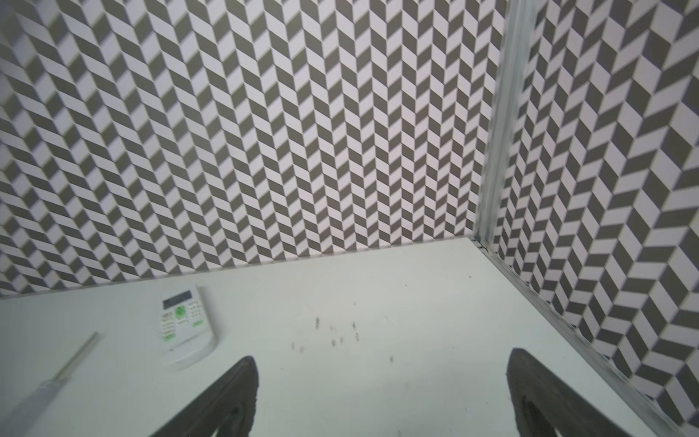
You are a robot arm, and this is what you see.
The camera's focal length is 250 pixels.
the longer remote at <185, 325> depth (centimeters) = 33
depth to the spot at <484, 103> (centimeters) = 43
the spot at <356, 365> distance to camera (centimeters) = 28
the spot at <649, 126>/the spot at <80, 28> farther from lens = spot at <80, 28>
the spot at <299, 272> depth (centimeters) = 43
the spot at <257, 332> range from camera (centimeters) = 33
